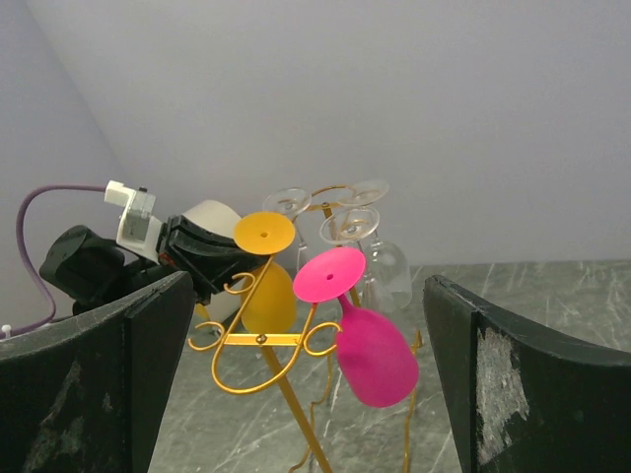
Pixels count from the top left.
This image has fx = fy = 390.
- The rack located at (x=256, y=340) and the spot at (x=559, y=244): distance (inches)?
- The distance separating the rack located at (x=256, y=340) and the spot at (x=559, y=244) is roughly 26.8in.
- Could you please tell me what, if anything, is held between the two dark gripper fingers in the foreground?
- Nothing; the gripper is open.
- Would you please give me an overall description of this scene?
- A gold-coloured metal rack holds several upside-down wine glasses, some clear and others brightly coloured, on a grey marbled surface in front of a plain pale wall. A black robotic device with a purple cable reaches in from the left behind the rack. Two dark gripper fingers frame the view at the bottom corners.
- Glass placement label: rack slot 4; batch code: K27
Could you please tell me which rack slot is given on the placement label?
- The label gives rack slot 4.
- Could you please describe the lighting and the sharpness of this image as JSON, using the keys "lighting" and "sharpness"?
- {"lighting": "dim and fairly even", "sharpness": "mostly clear"}
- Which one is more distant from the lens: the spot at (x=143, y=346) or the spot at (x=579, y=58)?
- Of the spot at (x=143, y=346) and the spot at (x=579, y=58), the one sitting further away is the spot at (x=579, y=58).
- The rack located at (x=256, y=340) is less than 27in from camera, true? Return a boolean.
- true
